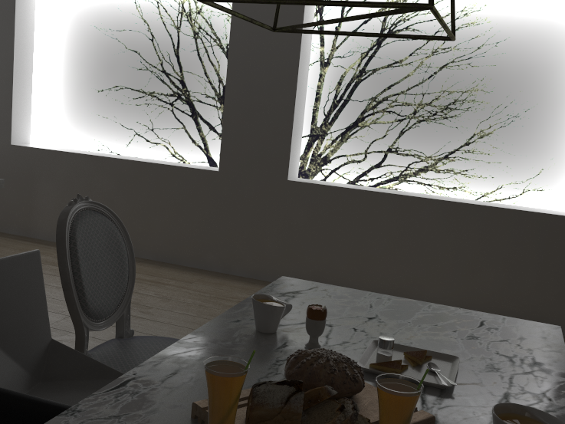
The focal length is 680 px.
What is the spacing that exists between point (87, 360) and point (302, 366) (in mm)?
679

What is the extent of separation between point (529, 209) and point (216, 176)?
77.9 inches

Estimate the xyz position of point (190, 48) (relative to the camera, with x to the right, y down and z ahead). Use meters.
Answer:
(-0.68, -1.20, 4.99)

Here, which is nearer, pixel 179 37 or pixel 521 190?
pixel 521 190

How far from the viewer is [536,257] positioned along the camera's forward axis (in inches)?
158

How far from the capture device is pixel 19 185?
512cm

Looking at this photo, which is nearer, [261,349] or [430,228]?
[261,349]

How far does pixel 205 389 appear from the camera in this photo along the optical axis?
133cm

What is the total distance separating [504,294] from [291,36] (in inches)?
80.5

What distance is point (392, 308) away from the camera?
2042 mm

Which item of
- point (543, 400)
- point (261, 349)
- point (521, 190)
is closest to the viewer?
point (543, 400)

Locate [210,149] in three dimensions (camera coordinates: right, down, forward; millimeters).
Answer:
(-535, -466, 5024)

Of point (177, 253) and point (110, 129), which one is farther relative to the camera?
point (110, 129)

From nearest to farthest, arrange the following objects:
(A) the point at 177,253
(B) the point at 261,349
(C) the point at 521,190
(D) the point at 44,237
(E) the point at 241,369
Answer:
1. (E) the point at 241,369
2. (B) the point at 261,349
3. (C) the point at 521,190
4. (A) the point at 177,253
5. (D) the point at 44,237

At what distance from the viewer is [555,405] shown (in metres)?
1.44

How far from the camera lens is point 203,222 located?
4656 mm

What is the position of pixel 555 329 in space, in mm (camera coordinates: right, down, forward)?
(788, 340, 2002)

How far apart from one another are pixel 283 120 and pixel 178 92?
1071 millimetres

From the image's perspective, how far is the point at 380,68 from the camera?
457cm

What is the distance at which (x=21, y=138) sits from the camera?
5.21m

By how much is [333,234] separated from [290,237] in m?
0.29

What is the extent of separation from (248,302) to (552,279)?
263 centimetres

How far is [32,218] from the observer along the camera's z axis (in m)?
5.12
